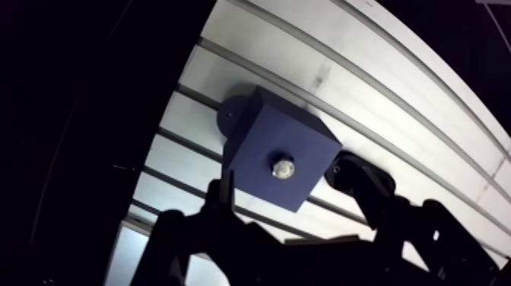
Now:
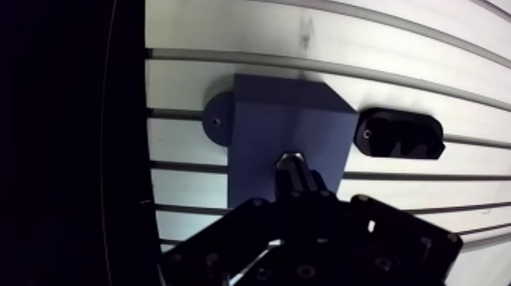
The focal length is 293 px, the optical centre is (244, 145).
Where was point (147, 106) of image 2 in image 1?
[179, 81]
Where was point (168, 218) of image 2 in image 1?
[149, 182]
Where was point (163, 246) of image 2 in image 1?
[131, 205]
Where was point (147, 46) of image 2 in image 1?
[202, 34]
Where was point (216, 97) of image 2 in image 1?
[236, 97]
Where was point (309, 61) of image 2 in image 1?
[315, 98]
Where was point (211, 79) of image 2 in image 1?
[238, 82]
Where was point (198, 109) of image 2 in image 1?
[217, 101]
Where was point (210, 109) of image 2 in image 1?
[227, 104]
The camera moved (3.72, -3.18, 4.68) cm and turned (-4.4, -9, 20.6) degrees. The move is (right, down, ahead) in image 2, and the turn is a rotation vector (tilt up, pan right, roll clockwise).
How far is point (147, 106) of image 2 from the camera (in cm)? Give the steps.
In image 1: (179, 81)
Lens distortion: small
With the camera's turn undone = (179, 81) rotated by (4.4, 9, -20.6) degrees = (202, 78)
Disparity in x = 202 - 147 = 55 px
Pixels from centre = 202 - 244 = -42 px
Depth = (focal length × move right - pixels from centre × move ahead) / disparity = (293 × 3.72 - (-42) × 4.68) / 55 = (1089.96 - (-196.56)) / 55 = 1286.52 / 55 = 23.4 cm
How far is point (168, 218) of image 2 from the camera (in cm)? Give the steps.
In image 1: (149, 182)
Lens distortion: small
With the camera's turn undone = (149, 182) rotated by (4.4, 9, -20.6) degrees = (212, 181)
Disparity in x = 212 - 168 = 44 px
Pixels from centre = 212 - 244 = -32 px
Depth = (focal length × move right - pixels from centre × move ahead) / disparity = (293 × 3.72 - (-32) × 4.68) / 44 = (1089.96 - (-149.76)) / 44 = 1239.72 / 44 = 28.2 cm
